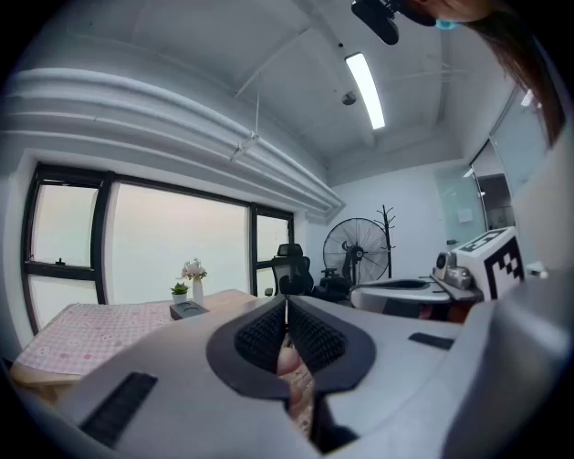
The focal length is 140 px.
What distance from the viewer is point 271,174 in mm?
1592

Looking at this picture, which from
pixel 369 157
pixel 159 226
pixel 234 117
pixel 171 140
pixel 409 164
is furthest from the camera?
pixel 369 157

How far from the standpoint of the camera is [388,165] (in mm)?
2414

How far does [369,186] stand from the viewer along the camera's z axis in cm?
266.4

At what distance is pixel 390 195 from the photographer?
93.60 inches

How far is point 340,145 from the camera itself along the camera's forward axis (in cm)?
276.7

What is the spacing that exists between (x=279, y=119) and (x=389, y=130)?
239.1cm

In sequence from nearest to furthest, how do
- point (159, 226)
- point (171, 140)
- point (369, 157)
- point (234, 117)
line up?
1. point (171, 140)
2. point (159, 226)
3. point (234, 117)
4. point (369, 157)

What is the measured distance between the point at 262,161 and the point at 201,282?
1248mm

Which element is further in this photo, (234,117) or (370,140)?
(370,140)

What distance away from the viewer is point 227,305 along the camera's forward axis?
863 millimetres

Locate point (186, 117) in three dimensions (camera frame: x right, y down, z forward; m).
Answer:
(-0.669, -0.750, 0.639)

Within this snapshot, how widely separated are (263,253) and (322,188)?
1353 millimetres

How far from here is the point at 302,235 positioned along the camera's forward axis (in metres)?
2.442

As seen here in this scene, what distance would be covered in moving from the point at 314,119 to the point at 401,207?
2354 mm

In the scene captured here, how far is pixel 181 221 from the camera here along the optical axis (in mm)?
1264

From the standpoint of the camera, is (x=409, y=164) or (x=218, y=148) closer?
(x=218, y=148)

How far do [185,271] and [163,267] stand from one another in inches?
23.82

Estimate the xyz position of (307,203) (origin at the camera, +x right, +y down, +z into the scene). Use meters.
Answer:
(0.402, -0.507, 2.588)

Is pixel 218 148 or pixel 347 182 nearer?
pixel 218 148

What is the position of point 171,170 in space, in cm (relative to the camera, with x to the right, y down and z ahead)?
(-101.2, -51.8, 93.7)

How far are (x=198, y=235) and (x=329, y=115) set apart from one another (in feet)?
9.173

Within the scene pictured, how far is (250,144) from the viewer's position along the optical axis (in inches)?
40.29
